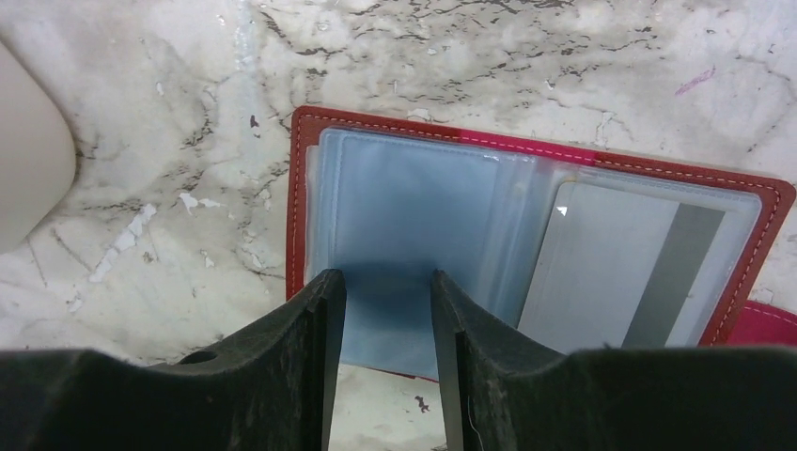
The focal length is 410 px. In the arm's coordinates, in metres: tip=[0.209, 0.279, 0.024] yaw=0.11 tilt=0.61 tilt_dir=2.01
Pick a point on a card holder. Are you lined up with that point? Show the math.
Card holder: at (424, 208)
Where the gripper would land if it went straight down: (391, 271)
Offset right in the picture ≈ 0.013 m
Offset up in the picture ≈ 0.026 m
Picture right, in the arm's axes = (cos(yaw), sin(yaw)) = (cos(0.11), sin(0.11)) = (0.994, 0.110)
Picture up, in the arm's axes = (-sin(yaw), cos(yaw)) = (-0.110, 0.994)
Move = offset right × picture right + offset up × picture up = 0.013 × (0.994, 0.110) + 0.026 × (-0.110, 0.994) = (0.010, 0.027) m
New position = tip + move = (0.209, 0.279) + (0.010, 0.027) = (0.219, 0.306) m
Length of the move = √(0.010² + 0.027²) = 0.029 m
Lined up (within 0.02 m)? 0.029 ≥ 0.02, so no
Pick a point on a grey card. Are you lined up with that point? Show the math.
Grey card: at (610, 268)
Where the gripper would land if it went straight down: (391, 271)
Offset right in the picture ≈ 0.078 m
Offset up in the picture ≈ 0.006 m
Picture right, in the arm's axes = (cos(yaw), sin(yaw)) = (cos(0.11), sin(0.11)) = (0.994, 0.110)
Picture up, in the arm's axes = (-sin(yaw), cos(yaw)) = (-0.110, 0.994)
Move = offset right × picture right + offset up × picture up = 0.078 × (0.994, 0.110) + 0.006 × (-0.110, 0.994) = (0.077, 0.015) m
New position = tip + move = (0.209, 0.279) + (0.077, 0.015) = (0.286, 0.294) m
Length of the move = √(0.077² + 0.015²) = 0.078 m
Lined up (within 0.02 m)? 0.078 ≥ 0.02, so no
